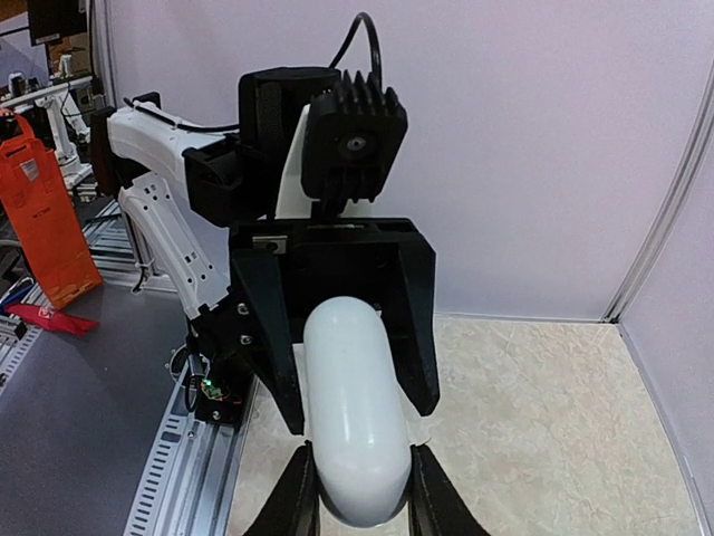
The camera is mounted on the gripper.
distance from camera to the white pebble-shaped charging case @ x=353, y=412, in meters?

0.082

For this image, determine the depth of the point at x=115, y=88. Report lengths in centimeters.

48.2

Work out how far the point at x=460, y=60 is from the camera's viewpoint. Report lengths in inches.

18.2

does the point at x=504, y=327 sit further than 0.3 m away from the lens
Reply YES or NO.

YES.

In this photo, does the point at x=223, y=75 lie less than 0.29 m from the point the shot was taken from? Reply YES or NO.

NO.

